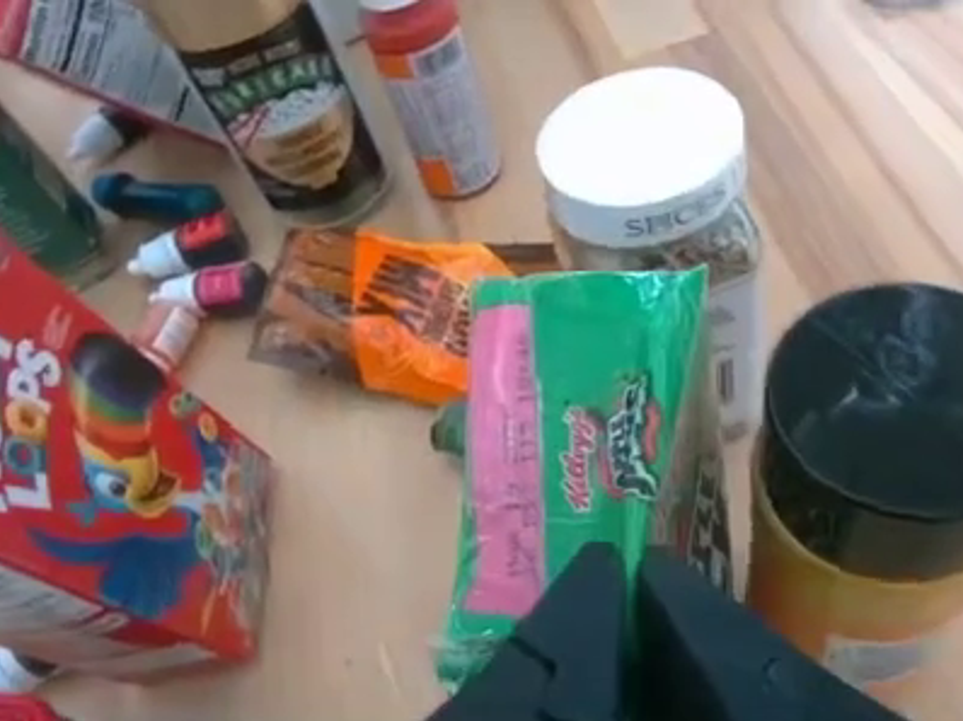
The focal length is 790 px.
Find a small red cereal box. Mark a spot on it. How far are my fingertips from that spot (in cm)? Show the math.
Where the fingertips would meet: at (638, 573), depth: about 10.9 cm
Small red cereal box: at (32, 492), depth: about 17.0 cm
Forward = object depth - fingertip depth = 17.0 - 10.9 = 6.1 cm
Right of the fingertips: about -12.6 cm
Down from the fingertips: about -0.7 cm
Straight-line distance = sqrt(forward^2 + right^2 + down^2) = sqrt(6.1^2 + (-12.6)^2 + (-0.7)^2) = 14.0 cm
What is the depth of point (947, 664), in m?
0.201
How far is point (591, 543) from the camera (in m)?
0.105
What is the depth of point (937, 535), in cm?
11.1
